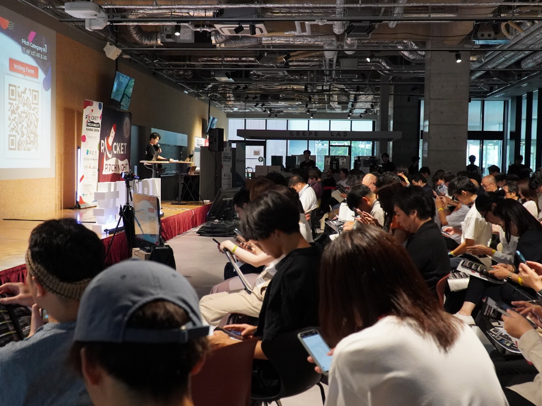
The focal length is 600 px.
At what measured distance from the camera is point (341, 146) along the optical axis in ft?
90.1

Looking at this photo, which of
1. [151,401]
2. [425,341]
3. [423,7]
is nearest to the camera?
[151,401]

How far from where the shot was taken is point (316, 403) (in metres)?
3.41

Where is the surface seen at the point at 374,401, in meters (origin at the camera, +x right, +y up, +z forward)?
(0.22, -0.41, 1.26)

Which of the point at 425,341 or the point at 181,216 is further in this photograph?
the point at 181,216

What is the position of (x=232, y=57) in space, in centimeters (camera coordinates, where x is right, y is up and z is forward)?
(-99, 372, 1531)

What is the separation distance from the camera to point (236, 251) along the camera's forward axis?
13.4ft

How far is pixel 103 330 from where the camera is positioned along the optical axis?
81cm

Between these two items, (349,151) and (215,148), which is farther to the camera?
(349,151)

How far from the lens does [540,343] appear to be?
1.95 m

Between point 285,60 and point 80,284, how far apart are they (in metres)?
13.3

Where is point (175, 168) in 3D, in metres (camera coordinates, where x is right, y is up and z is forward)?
(-2.97, 1.07, 18.69)

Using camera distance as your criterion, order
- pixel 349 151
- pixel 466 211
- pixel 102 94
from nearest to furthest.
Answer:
1. pixel 466 211
2. pixel 102 94
3. pixel 349 151

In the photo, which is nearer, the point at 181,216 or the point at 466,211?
the point at 466,211

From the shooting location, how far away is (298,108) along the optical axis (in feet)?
88.1

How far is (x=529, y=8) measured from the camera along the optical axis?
417 inches

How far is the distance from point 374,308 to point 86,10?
786 centimetres

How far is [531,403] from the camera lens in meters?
2.01

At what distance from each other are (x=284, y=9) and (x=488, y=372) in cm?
1035

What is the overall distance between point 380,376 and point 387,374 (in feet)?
0.05

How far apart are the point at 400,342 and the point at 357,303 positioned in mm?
181

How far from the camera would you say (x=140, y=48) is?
12.7 meters

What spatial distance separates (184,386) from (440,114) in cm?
1302
